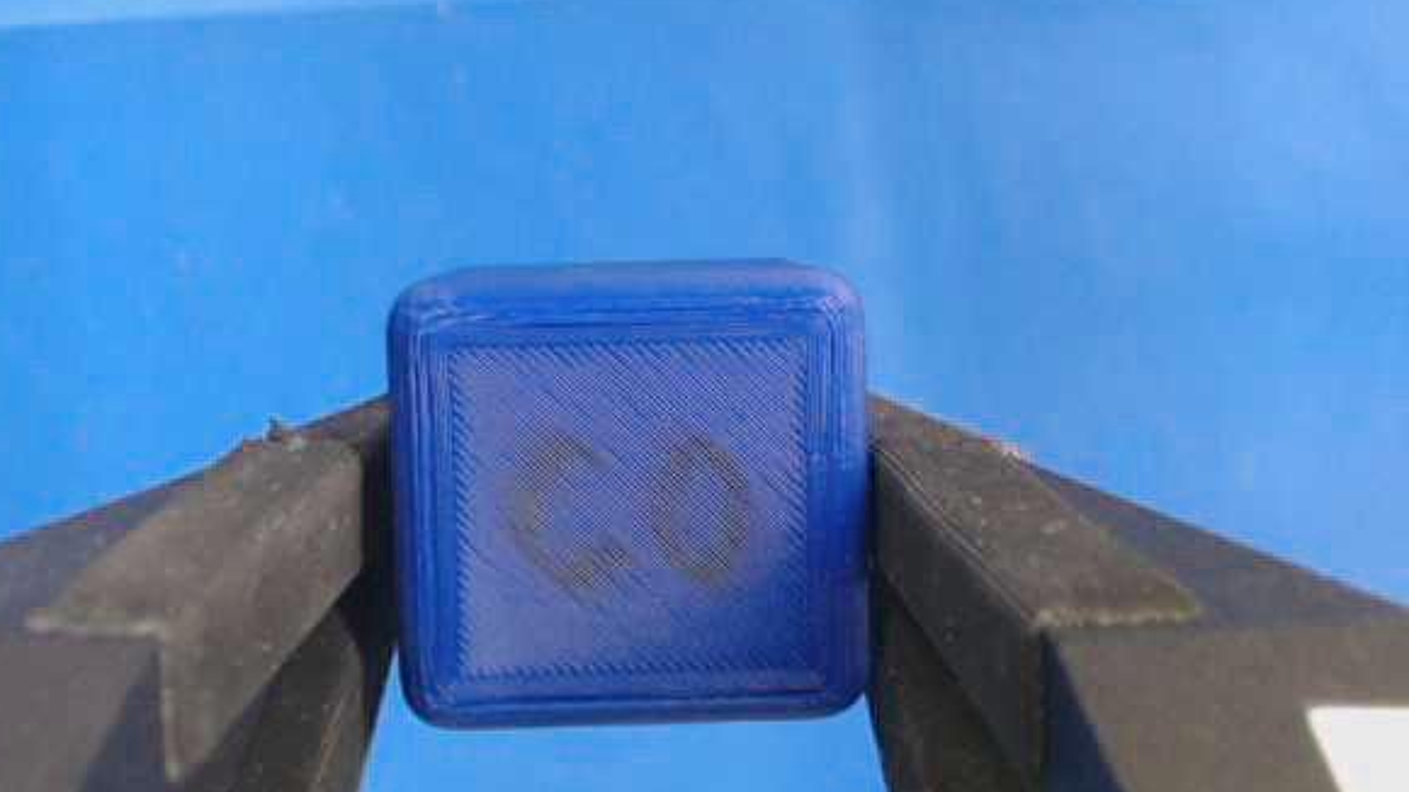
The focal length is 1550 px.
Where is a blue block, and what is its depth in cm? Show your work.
Pixel: (635, 440)
Opposite edges: (395, 499), (866, 485)
Size in pixels = sqrt((866 - 395)^2 + (499 - 485)^2) = 471 px
Actual size: about 4.0 cm
Distance from the camera = focal length * actual size / size in pixels = 1550 * 4.0 / 471 = 13.2 cm
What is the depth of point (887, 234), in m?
0.34
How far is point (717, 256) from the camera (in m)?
0.34
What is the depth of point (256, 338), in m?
0.33
